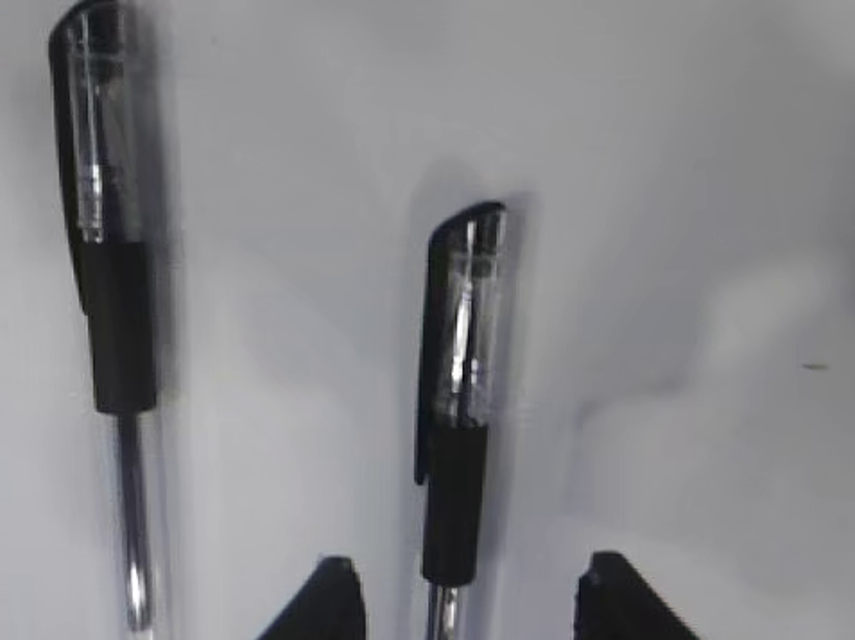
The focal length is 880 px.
Question for the scene: gripper goes 6.5 centimeters ahead in its facing direction — is the pen at x=461, y=296 still beyond it? Answer: No
How should the TCP move vertically in its camera image, up or down, to point straight at the pen at x=461, y=296? Answer: up
